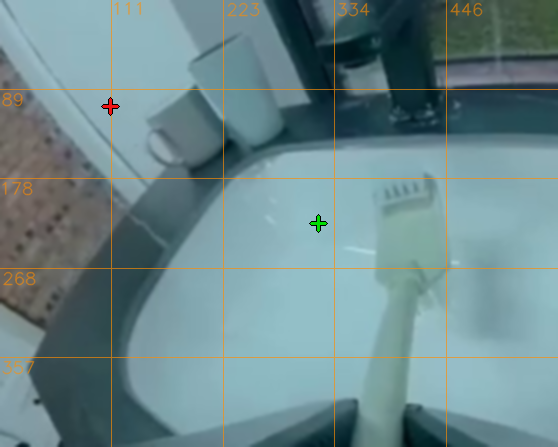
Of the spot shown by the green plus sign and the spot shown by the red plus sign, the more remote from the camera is the spot shown by the red plus sign.
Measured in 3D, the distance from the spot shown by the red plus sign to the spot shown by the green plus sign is 1.62 metres.
